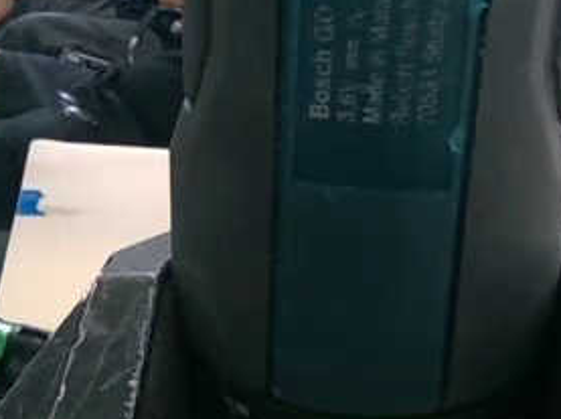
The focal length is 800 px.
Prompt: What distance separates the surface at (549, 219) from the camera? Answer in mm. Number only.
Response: 69

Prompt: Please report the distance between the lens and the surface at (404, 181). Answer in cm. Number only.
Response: 6.3

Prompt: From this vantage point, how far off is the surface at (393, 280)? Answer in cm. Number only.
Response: 6.6

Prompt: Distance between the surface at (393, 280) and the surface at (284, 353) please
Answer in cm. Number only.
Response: 1.2

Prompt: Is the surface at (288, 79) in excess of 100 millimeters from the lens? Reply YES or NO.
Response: NO

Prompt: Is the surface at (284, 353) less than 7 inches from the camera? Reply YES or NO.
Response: YES

